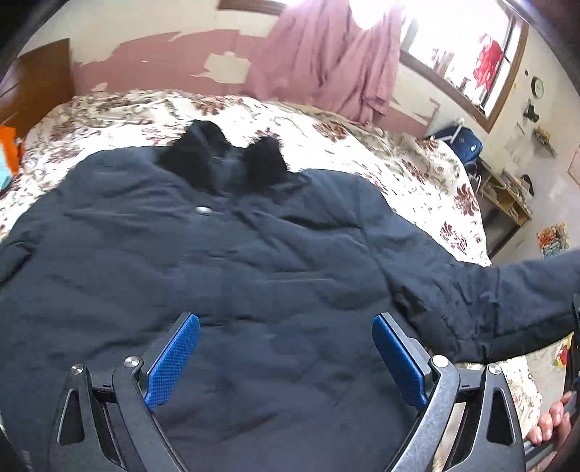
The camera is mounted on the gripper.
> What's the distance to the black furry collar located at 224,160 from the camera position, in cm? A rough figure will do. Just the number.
35
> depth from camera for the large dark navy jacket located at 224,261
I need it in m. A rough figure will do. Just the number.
0.26
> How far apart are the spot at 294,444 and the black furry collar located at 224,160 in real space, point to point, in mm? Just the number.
403
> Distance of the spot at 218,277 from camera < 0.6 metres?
Yes.
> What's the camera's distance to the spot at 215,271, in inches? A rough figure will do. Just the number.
10
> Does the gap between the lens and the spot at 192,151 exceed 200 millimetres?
Yes.
